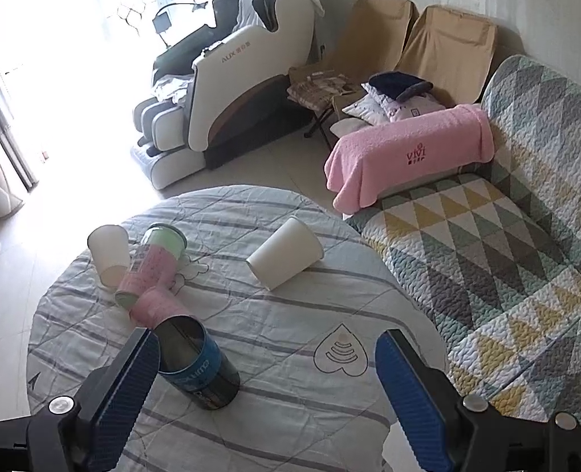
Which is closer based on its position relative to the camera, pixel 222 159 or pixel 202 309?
pixel 202 309

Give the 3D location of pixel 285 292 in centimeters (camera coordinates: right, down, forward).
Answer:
(-0.6, 7.5, 46.6)

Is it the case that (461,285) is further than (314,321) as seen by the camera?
Yes

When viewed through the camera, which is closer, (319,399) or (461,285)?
(319,399)

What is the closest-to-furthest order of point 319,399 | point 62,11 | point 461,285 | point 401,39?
point 319,399, point 461,285, point 401,39, point 62,11

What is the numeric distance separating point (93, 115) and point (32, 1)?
1.268 meters

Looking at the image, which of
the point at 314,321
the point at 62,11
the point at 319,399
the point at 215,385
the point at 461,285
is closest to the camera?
the point at 215,385

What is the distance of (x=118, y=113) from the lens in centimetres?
273.0

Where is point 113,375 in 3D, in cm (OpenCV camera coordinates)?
(-4.9, 3.9, 8.4)

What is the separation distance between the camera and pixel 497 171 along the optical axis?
1092 mm

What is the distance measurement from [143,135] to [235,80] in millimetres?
747

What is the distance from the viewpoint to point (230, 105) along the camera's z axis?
5.971 ft

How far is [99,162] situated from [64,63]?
102.4cm

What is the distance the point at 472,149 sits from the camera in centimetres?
109.0

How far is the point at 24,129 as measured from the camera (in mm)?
2270

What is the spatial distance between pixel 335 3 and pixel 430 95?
1272mm

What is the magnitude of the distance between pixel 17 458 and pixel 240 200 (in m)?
0.578

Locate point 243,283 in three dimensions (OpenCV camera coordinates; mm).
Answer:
(-66, 67, 488)

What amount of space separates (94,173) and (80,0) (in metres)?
1.515

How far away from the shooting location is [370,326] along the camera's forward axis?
0.414 meters

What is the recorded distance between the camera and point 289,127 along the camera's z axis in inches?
87.57

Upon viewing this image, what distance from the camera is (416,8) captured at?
4.702 feet

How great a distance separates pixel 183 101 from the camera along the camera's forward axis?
1747 millimetres
